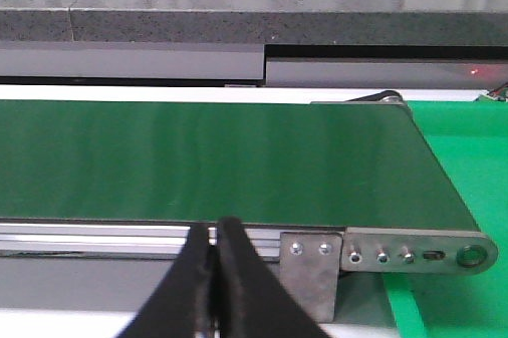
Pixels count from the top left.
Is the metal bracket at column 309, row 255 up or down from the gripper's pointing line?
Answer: Down.
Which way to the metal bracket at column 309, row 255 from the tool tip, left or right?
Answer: Right!
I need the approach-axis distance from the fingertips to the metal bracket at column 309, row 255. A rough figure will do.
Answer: Approximately 14 cm.
